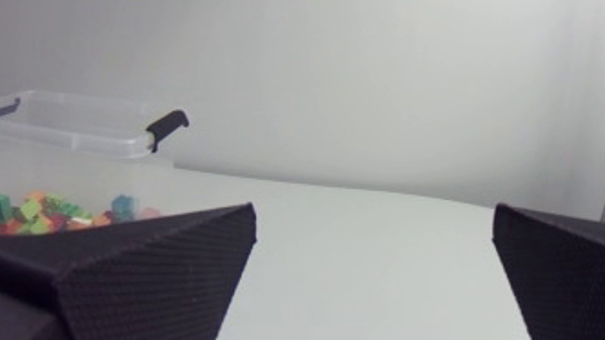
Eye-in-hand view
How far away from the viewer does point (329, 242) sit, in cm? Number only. 59.2
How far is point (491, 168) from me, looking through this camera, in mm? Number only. 802
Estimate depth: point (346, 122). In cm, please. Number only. 78.9
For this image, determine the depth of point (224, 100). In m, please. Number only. 0.791
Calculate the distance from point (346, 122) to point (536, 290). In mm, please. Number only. 722
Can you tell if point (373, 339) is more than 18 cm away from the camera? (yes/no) Yes
